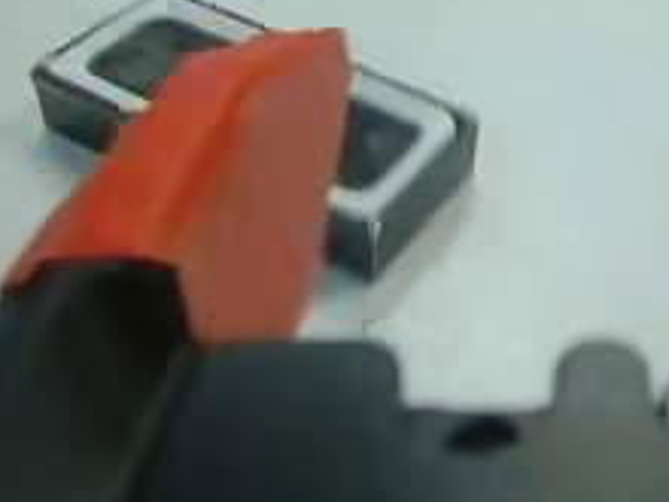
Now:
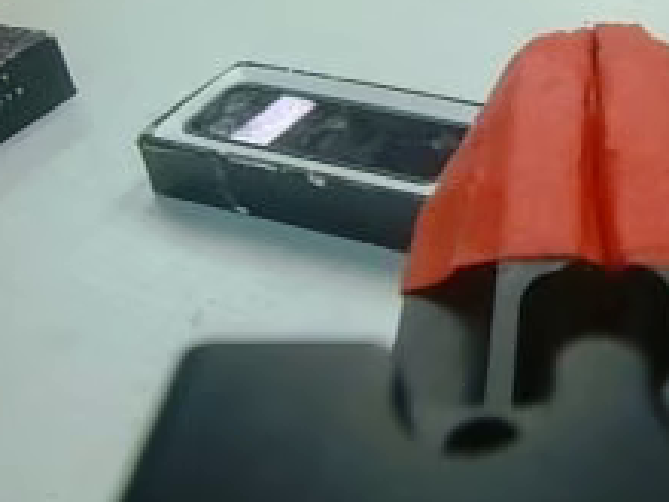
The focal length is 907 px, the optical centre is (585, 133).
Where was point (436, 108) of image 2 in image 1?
[376, 91]
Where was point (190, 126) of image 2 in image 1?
[95, 63]
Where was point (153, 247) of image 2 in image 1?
[33, 192]
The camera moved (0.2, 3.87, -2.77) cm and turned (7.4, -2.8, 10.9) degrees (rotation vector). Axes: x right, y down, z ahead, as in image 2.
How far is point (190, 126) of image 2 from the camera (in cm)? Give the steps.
Same point in image 1: (95, 63)
Lens distortion: small
Without the rotation = (95, 63) rotated by (-7.4, 2.8, -10.9) degrees = (155, 268)
Disparity in y = 268 − 126 = 142 px
Pixels from centre = 268 − 133 = 135 px
Depth = (focal length × move down − pixels from centre × move ahead) / disparity = (907 × 3.87 − 135 × (-2.77)) / 142 = (3510.09 − (-373.95)) / 142 = 3884.04 / 142 = 27.4 cm
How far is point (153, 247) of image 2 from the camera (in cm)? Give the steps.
Same point in image 1: (33, 192)
Lens distortion: small
Without the rotation = (33, 192) rotated by (-7.4, 2.8, -10.9) degrees = (111, 407)
Disparity in y = 407 − 247 = 160 px
Pixels from centre = 407 − 133 = 274 px
Depth = (focal length × move down − pixels from centre × move ahead) / disparity = (907 × 3.87 − 274 × (-2.77)) / 160 = (3510.09 − (-758.98)) / 160 = 4269.07 / 160 = 26.7 cm
